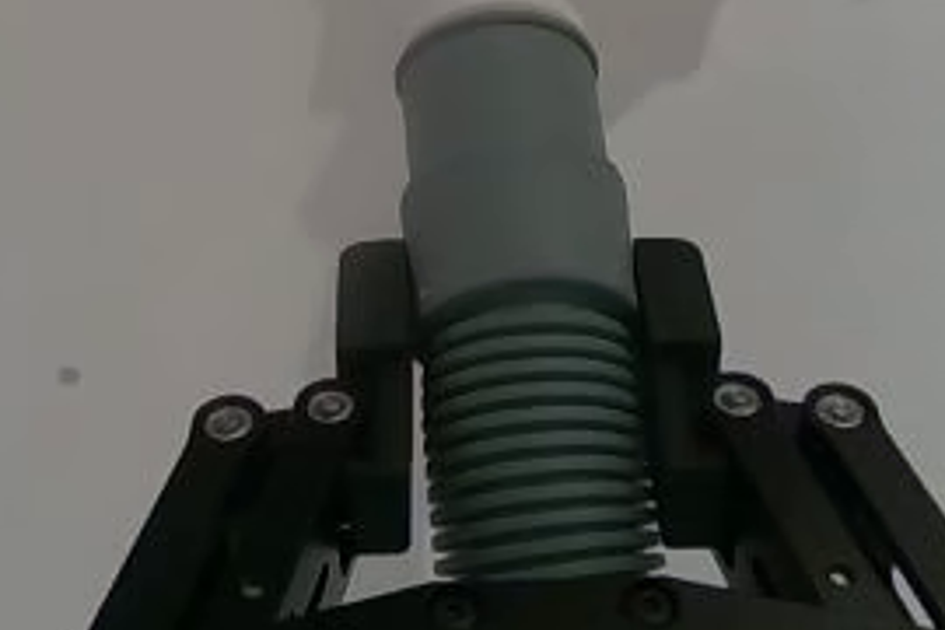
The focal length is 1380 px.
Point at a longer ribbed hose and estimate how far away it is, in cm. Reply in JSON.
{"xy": [533, 425], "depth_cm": 13.9}
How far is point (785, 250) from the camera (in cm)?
25.5
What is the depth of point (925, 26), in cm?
27.5
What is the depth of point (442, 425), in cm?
14.3
